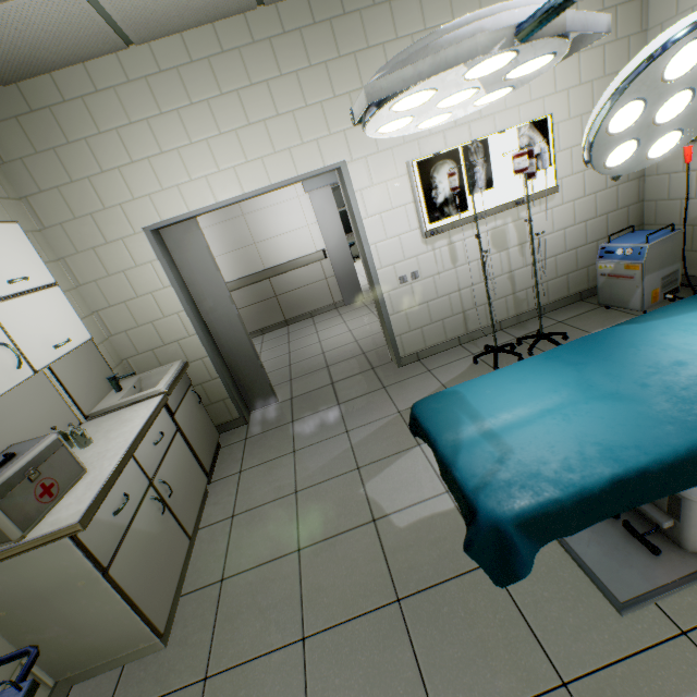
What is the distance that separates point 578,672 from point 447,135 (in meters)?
3.67

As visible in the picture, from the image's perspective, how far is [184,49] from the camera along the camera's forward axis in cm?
265

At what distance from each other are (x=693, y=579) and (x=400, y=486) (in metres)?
1.42

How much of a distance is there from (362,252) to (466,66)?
2.70 m

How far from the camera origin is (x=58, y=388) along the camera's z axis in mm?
2480

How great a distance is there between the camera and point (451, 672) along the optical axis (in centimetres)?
143

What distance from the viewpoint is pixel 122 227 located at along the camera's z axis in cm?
298

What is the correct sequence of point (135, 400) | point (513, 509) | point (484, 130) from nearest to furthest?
point (513, 509), point (135, 400), point (484, 130)

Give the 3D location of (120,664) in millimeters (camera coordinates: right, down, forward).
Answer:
(-1217, 1688, 1859)

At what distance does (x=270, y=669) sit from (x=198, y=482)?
4.77 feet

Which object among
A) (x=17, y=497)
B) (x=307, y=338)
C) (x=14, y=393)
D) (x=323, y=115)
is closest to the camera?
(x=17, y=497)

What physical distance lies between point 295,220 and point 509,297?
396 cm

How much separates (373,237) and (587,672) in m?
3.15

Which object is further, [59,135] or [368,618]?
[59,135]

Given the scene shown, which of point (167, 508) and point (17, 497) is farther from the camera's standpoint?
point (167, 508)

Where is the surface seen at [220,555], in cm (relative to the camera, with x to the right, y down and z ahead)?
(-85, 138, 232)

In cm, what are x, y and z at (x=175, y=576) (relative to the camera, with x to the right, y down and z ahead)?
(-104, 137, 209)

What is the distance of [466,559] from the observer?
1813 millimetres

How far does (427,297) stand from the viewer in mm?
3684

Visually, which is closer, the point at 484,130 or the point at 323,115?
the point at 323,115

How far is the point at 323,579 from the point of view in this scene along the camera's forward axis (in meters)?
1.95

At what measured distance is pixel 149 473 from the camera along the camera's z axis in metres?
2.20

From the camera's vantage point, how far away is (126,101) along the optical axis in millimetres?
2699
